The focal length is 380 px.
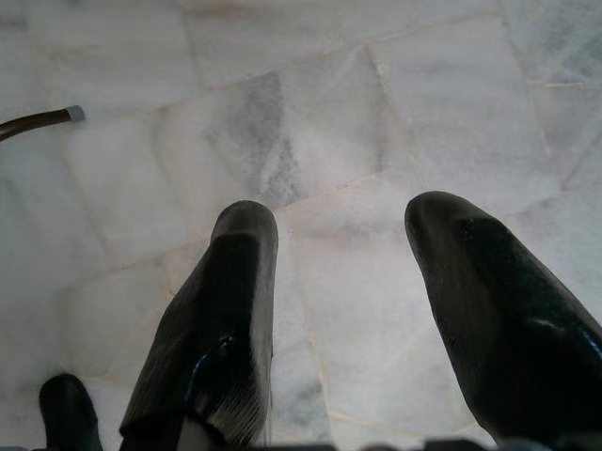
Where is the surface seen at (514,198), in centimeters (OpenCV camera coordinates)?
(39.1, -4.0, 70.6)

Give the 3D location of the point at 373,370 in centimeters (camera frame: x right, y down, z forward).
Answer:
(12.0, 25.7, 64.6)

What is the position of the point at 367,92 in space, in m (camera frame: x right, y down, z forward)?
(0.119, -0.239, 0.711)

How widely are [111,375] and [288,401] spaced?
29.5cm

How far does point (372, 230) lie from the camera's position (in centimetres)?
67.5

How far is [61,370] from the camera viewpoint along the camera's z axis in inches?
24.31

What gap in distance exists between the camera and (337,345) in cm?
64.7

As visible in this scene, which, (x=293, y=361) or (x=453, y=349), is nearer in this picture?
(x=453, y=349)

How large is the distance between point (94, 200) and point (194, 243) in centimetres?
18.9

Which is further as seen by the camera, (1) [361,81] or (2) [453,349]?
(1) [361,81]

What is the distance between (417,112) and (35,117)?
0.651 meters

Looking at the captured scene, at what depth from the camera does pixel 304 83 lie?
0.705 m

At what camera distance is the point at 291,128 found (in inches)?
27.22

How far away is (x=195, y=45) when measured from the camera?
70.5 centimetres

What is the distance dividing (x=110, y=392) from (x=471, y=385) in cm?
69.5

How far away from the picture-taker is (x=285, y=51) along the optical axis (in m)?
0.712

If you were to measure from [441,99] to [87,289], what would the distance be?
721 mm

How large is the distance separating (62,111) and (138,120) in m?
0.118

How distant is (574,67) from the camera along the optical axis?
0.755m

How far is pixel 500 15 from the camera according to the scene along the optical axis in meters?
0.765

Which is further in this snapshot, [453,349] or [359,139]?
[359,139]
